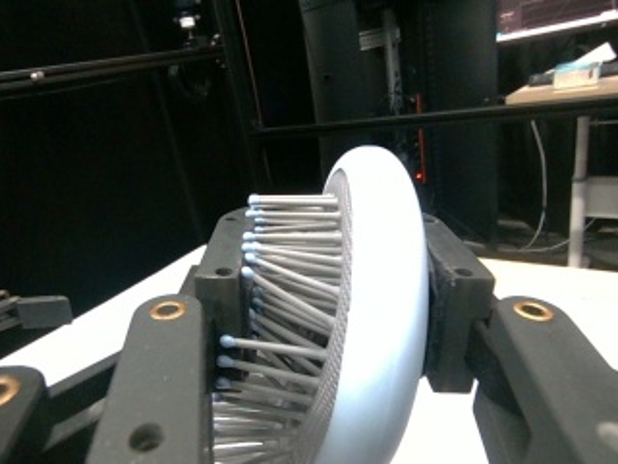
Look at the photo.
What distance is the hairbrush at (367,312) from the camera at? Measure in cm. around 7.3 centimeters
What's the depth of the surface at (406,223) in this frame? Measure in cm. around 8.1 centimeters
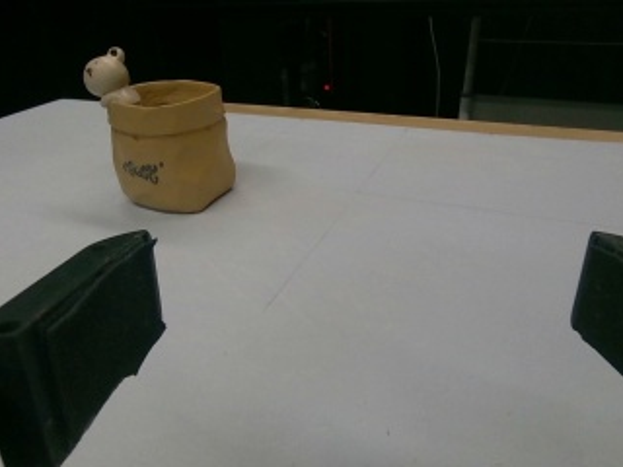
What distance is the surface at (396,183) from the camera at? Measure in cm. around 32.1 centimeters
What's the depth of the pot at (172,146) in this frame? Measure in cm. around 27.6 centimeters
